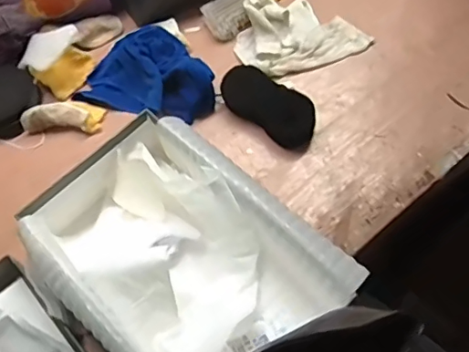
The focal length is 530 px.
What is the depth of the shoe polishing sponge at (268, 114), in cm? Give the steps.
Edge pixels: (224, 75), (313, 137)
True size ≈ 14.0 cm
Size in pixels = √((313 - 224)² + (137 - 75)²) = 108 px
Distance from the camera = focal length × true size / size in pixels = 530 × 14.0 / 108 = 68.7 cm
